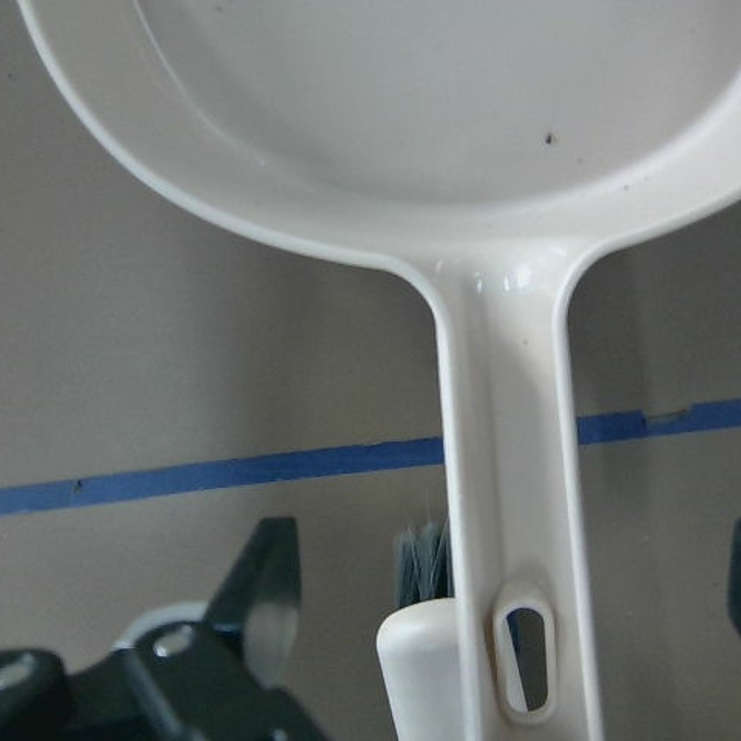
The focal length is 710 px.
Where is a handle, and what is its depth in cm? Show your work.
Location: (510, 436)
Edges: (450, 505), (580, 496)
Apparent size = √((580 - 450)² + (505 - 496)²) = 130 px
Physical size ≈ 3.0 cm
Distance from the camera = focal length × physical size / apparent size = 710 × 3.0 / 130 = 16.4 cm
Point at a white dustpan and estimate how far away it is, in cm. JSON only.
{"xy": [470, 147], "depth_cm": 21.7}
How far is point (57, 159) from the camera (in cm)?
21.8
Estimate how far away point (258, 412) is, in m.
0.233
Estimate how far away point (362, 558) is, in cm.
24.0
